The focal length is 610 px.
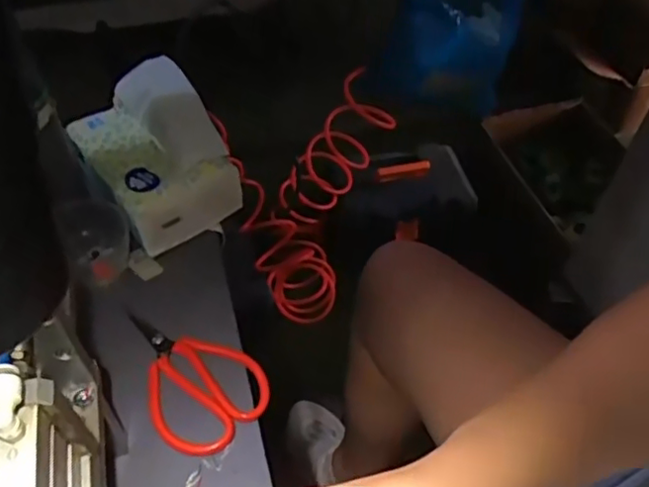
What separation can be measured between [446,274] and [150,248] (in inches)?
12.34

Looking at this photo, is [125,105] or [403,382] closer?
[125,105]

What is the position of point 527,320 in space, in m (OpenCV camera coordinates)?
(0.200, 0.075, 0.603)

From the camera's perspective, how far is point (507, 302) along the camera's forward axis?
24.27 inches

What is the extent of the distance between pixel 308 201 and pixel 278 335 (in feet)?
0.872

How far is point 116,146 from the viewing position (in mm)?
495

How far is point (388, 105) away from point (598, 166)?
1.898ft

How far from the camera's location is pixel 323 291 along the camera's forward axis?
3.866ft

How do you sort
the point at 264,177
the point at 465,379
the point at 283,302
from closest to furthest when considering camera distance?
the point at 465,379, the point at 283,302, the point at 264,177

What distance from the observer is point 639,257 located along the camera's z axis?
0.928 m

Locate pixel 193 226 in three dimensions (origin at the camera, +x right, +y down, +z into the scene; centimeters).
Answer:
(-10.9, -1.4, 51.0)

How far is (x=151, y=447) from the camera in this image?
1.305ft

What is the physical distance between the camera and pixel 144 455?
396 millimetres

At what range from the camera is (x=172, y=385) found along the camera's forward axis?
0.424 meters

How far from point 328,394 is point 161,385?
2.281ft

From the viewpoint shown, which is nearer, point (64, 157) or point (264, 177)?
point (64, 157)

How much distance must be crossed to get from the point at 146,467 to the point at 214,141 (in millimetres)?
242

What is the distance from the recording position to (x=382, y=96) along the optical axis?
1215mm

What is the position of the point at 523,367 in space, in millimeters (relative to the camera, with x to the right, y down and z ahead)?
(194, 121, 597)

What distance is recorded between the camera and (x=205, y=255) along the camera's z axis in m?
0.514

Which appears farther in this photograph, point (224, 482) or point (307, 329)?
point (307, 329)

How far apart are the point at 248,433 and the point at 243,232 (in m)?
0.711

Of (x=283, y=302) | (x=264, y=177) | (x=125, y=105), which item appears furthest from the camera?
(x=264, y=177)
